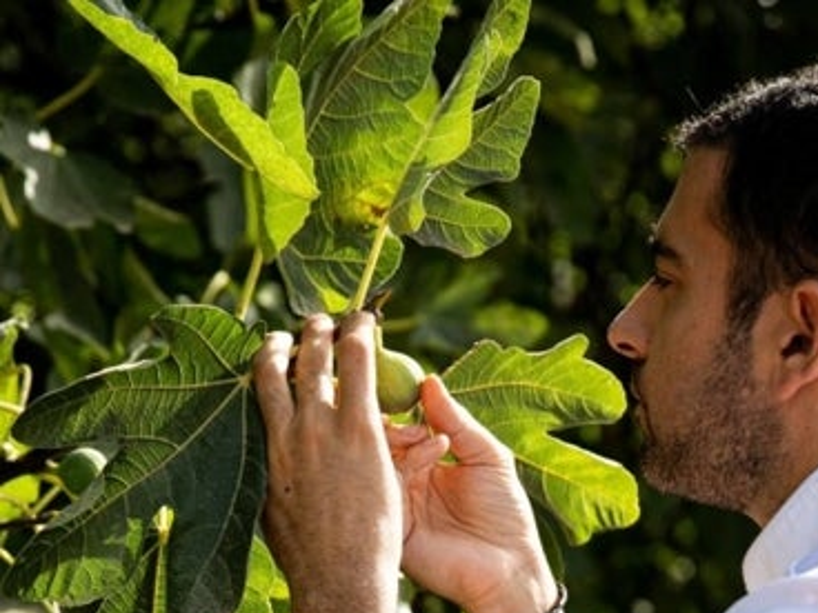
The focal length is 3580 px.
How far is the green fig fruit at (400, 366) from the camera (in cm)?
162.8
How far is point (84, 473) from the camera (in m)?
1.717
